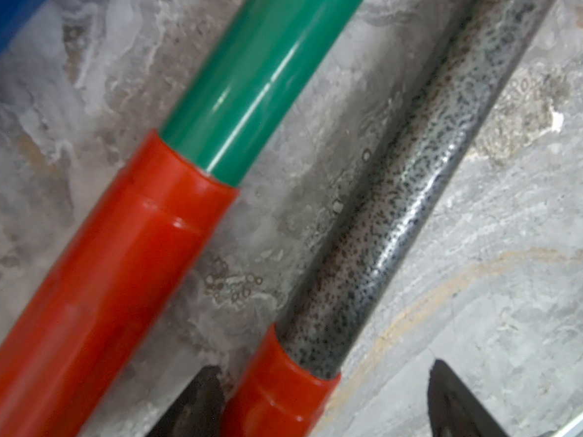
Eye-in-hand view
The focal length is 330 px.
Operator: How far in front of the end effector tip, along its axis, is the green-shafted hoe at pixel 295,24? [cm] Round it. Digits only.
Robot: 2
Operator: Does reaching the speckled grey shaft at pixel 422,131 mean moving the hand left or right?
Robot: right
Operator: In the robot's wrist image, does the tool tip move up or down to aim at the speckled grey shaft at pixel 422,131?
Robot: up
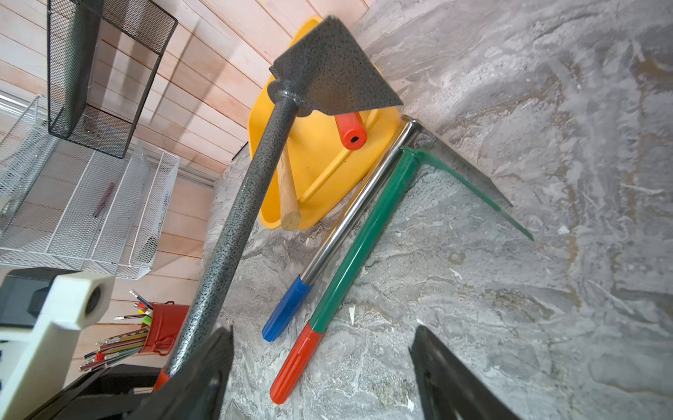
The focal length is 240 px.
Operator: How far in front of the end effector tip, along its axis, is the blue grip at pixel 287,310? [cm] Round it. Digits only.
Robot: 18
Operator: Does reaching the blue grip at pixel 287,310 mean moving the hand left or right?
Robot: left
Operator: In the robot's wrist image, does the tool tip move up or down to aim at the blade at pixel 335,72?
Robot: up
